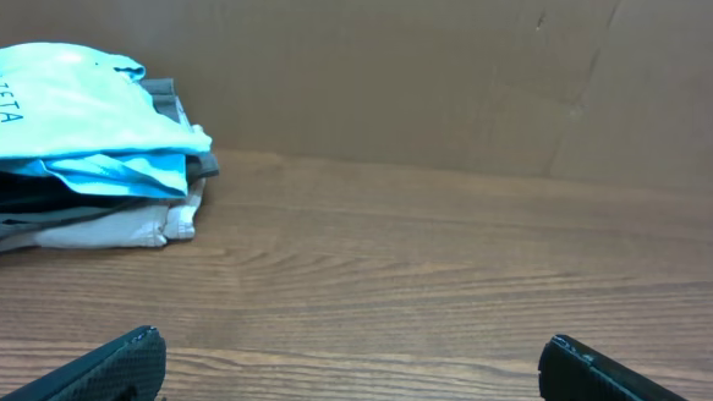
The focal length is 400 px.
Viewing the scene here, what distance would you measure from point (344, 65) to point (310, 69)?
47mm

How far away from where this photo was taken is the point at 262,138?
0.600 m

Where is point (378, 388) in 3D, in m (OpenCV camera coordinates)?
(0.015, 0.133, 0.277)

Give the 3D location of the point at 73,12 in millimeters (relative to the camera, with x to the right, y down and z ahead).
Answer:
(-354, -235, 499)

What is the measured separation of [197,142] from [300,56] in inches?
9.03

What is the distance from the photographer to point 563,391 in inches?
3.36

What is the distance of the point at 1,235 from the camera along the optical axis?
325 millimetres

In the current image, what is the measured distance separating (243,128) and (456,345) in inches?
16.93

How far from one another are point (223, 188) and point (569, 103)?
511 millimetres

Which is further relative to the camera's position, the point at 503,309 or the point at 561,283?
the point at 561,283

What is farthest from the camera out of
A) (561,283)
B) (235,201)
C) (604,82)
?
(604,82)

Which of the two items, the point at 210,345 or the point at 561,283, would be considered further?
the point at 561,283

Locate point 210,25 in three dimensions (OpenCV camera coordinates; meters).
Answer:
(-0.188, -0.226, 0.514)

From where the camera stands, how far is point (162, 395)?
25.3cm

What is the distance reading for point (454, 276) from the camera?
39.8 centimetres

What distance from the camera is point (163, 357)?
3.78 inches

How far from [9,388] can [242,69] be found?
427 millimetres

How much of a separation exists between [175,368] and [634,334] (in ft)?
1.267

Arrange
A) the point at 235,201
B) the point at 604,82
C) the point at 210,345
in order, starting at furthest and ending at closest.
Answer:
the point at 604,82
the point at 235,201
the point at 210,345

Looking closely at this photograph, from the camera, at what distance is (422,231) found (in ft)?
1.522

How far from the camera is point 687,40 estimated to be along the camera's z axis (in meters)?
0.553

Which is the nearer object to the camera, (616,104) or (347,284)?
(347,284)

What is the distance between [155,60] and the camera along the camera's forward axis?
0.534 m
